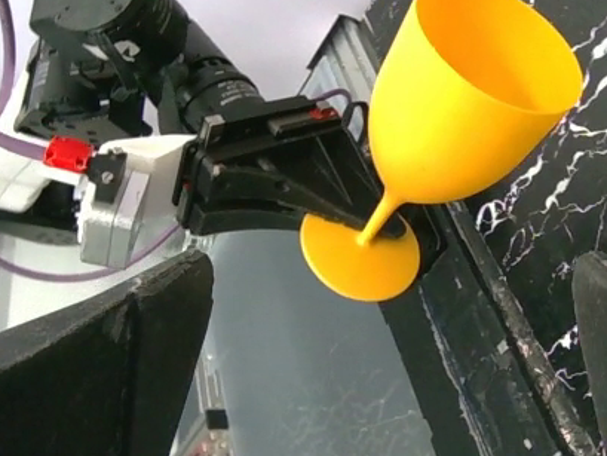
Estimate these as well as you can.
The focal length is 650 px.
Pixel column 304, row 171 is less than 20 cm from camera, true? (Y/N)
N.
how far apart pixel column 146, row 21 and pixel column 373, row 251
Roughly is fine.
Approx. 18 cm.
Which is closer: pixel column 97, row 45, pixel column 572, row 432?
Pixel column 97, row 45.
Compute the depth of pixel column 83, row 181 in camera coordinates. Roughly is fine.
Approx. 33 cm.
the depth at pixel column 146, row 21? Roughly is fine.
Approx. 36 cm.
